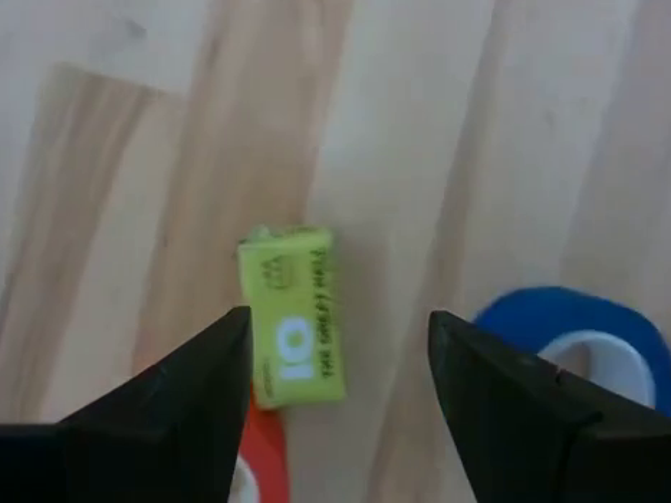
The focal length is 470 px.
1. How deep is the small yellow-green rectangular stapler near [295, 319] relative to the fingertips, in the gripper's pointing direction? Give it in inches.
Roughly 1.2 inches.
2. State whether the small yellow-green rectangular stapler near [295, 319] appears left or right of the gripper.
Left.
